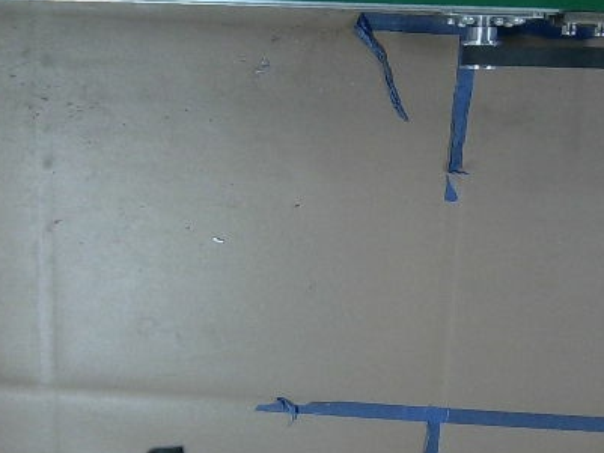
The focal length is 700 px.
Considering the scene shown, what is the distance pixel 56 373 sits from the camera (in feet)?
1.511

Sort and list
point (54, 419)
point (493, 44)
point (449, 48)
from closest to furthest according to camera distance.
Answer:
point (493, 44)
point (449, 48)
point (54, 419)

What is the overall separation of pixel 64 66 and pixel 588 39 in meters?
0.292

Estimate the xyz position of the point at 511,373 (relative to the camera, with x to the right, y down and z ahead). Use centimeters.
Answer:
(13.1, 9.3, 43.5)

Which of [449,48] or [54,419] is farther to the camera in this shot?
[54,419]

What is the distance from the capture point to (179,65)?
41.3 centimetres

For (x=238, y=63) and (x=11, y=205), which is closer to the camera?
(x=238, y=63)

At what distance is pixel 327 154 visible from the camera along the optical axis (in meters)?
0.416

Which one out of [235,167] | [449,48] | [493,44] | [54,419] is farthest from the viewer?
[54,419]

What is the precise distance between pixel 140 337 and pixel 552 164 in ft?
0.901

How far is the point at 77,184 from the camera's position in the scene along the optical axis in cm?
43.3

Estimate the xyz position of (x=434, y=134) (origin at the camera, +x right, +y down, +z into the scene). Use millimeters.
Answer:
(78, -54, 408)

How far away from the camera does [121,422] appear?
0.464m

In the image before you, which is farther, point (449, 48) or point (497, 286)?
point (497, 286)

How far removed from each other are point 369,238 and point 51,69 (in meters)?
0.213

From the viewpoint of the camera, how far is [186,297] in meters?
0.442

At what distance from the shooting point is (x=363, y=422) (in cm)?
45.0

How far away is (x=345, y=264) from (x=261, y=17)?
15.5 centimetres

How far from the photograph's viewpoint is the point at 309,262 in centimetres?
43.1

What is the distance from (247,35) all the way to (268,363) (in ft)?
0.662

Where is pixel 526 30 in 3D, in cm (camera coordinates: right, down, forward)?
(11.3, -9.9, 34.5)

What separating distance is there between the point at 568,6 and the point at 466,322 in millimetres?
199

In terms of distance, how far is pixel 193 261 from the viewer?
0.437 meters
